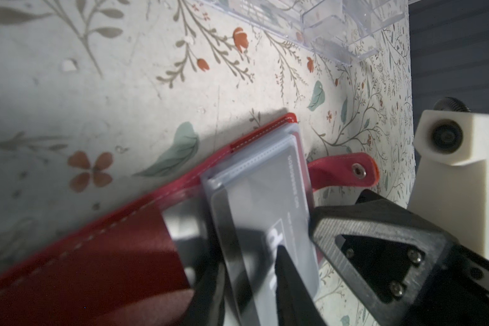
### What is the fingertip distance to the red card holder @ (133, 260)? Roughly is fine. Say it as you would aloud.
five centimetres

